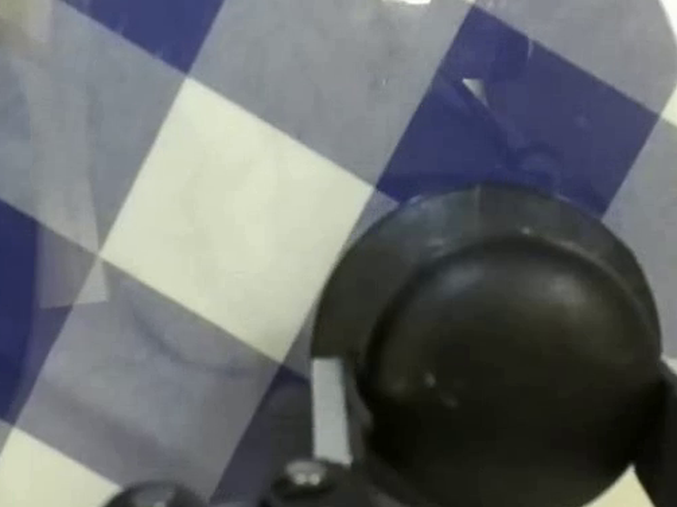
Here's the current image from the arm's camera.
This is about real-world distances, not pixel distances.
The spot at x=521, y=54 and the spot at x=569, y=128: distance?
Answer:
0.7 inches
Is the spot at x=213, y=203 nearer to the camera than the spot at x=580, y=482, or the other way round?
Answer:
the spot at x=580, y=482
How far off is the spot at x=479, y=38 from whoever took this picture?
Answer:
7.7 inches
